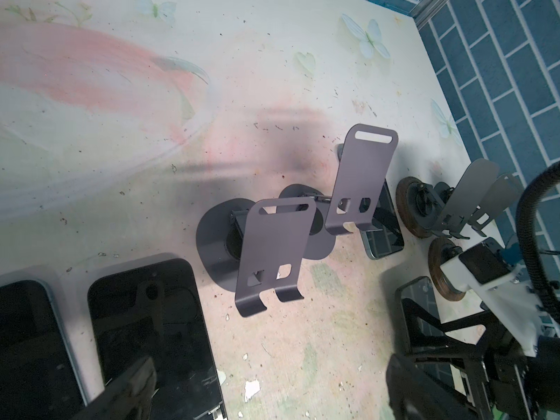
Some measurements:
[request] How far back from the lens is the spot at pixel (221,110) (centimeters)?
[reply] 26.2 centimeters
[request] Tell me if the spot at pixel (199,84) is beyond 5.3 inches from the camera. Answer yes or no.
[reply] yes
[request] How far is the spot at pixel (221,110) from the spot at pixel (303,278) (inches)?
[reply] 7.6 inches
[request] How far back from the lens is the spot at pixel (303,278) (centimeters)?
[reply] 25.1 centimeters
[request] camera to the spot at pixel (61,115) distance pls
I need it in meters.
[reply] 0.187 meters
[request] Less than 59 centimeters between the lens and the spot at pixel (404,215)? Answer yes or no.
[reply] yes
